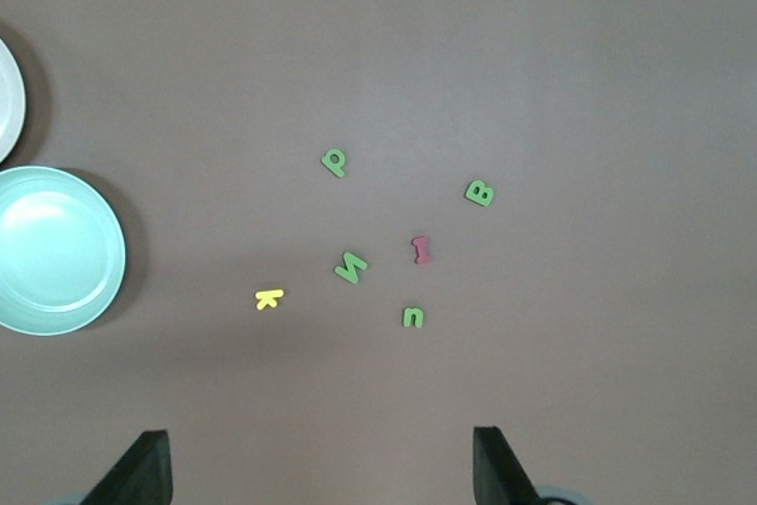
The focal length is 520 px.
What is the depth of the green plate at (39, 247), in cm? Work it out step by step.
True size ≈ 19.9 cm
Edge pixels: (37, 167), (37, 335)
Size in pixels = 335 - 167 = 168 px
Distance = focal length · true size / size in pixels = 520 · 19.9 / 168 = 61.6 cm
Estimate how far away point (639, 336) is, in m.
0.658
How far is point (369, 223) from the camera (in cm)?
62.8
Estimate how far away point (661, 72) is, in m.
0.616
